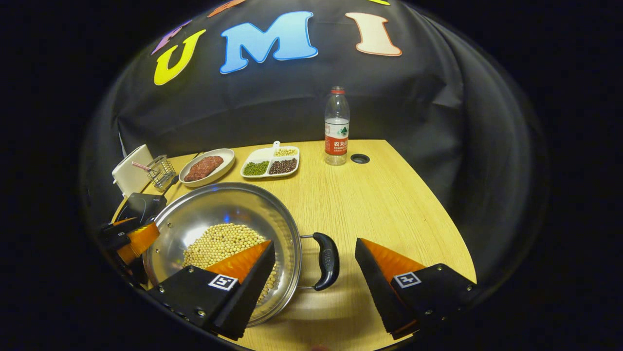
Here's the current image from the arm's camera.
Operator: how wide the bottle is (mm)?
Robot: 58
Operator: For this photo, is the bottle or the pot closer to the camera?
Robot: pot
